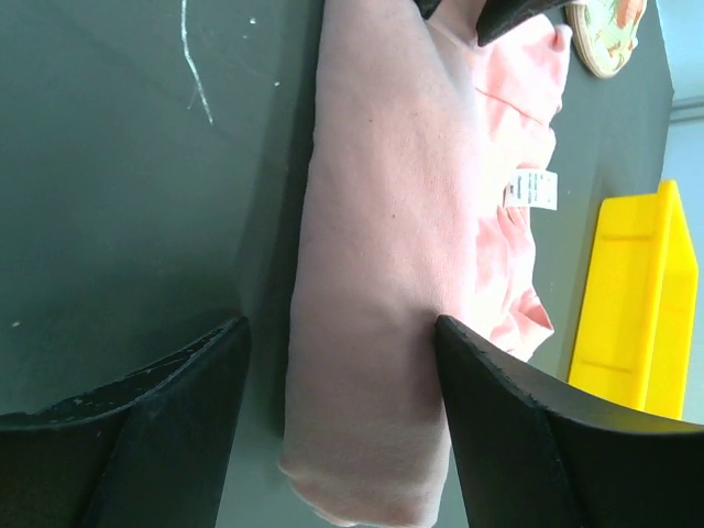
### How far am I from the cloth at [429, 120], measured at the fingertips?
7.8 cm

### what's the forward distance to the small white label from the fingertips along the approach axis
13.6 cm

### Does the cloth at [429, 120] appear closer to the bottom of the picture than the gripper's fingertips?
no

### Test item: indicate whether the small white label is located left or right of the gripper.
right

